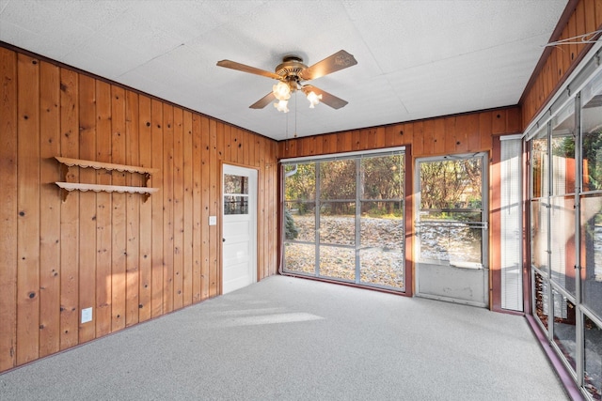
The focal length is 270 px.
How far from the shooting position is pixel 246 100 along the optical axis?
312cm

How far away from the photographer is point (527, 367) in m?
2.17

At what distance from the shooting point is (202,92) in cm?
290

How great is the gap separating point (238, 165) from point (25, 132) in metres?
2.36

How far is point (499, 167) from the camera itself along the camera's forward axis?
3340 millimetres

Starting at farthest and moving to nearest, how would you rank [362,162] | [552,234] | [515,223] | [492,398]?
[362,162] > [515,223] > [552,234] > [492,398]

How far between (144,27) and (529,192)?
162 inches

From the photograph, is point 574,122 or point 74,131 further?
point 74,131

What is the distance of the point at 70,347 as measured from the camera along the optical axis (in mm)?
2373

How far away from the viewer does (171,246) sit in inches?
127

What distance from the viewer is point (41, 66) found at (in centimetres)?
222

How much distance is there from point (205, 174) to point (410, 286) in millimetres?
3260

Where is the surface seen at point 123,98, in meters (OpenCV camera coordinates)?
(-1.82, -1.05, 2.76)

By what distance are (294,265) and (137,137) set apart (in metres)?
3.21

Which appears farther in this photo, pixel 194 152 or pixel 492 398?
pixel 194 152

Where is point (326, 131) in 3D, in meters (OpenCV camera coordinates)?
(0.42, -1.13, 4.34)

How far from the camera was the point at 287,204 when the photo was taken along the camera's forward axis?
5.03m

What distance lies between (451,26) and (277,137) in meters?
3.31

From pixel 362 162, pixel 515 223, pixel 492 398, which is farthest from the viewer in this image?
pixel 362 162

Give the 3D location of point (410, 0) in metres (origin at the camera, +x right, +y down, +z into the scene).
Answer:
(0.65, -1.19, 1.59)

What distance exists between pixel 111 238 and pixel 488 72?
12.8ft

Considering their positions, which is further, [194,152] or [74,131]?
[194,152]

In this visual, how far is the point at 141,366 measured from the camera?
2182 mm
